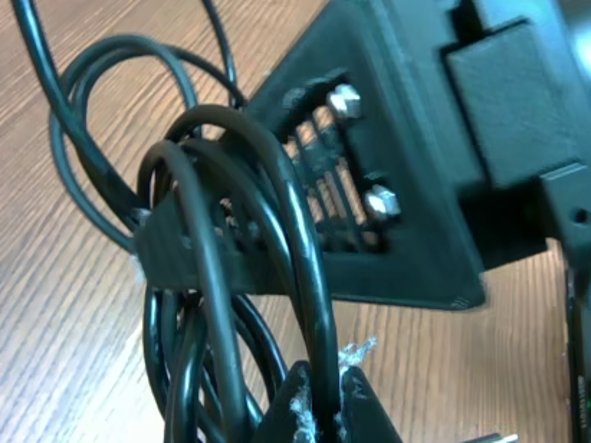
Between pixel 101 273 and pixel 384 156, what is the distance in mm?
357

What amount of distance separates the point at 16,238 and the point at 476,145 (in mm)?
412

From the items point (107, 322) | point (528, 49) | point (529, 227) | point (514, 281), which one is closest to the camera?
point (528, 49)

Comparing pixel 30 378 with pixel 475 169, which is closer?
pixel 475 169

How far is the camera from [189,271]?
11.1 centimetres

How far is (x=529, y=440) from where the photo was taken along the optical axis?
365mm

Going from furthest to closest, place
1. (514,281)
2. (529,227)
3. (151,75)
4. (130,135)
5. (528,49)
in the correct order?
(151,75) → (130,135) → (514,281) → (529,227) → (528,49)

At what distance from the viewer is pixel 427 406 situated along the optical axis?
1.212ft

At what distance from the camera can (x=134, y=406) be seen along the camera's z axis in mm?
341

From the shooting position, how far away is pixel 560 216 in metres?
0.077

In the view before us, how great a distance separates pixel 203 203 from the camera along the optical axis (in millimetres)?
102

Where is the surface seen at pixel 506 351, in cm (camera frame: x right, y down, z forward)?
(19.1, 11.8, 40.7)

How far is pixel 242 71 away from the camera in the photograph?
56.5 centimetres

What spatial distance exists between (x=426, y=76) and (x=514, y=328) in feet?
1.329

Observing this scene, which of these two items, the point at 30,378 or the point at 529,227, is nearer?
the point at 529,227

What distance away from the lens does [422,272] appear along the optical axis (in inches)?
3.38

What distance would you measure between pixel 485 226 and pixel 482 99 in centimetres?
3.5

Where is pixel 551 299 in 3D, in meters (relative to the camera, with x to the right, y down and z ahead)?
(0.256, 0.079, 0.446)

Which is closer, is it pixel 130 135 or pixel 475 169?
pixel 475 169

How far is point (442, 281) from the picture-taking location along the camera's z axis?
0.276 feet

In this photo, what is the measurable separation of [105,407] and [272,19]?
511mm

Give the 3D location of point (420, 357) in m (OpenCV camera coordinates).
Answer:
(0.107, 0.116, 0.392)

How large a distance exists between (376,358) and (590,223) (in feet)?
1.083
